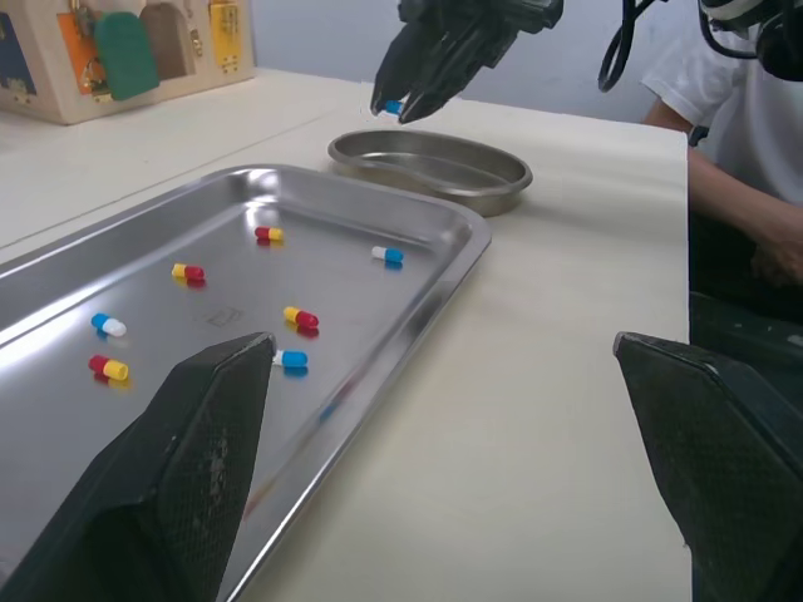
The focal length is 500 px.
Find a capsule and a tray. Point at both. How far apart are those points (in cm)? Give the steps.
Capsule: at (107, 325), depth ≈ 24.3 cm
Tray: at (472, 174), depth ≈ 43.7 cm
Difference across the image ≈ 24.2 cm
Depth difference = 43.7 - 24.3 = 19.4 cm
Total distance = √(difference across the image² + depth difference²) = √(24.2² + 19.4²) = 31.0 cm
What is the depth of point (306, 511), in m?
0.171
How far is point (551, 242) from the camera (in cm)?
34.5
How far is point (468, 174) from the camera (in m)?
0.437
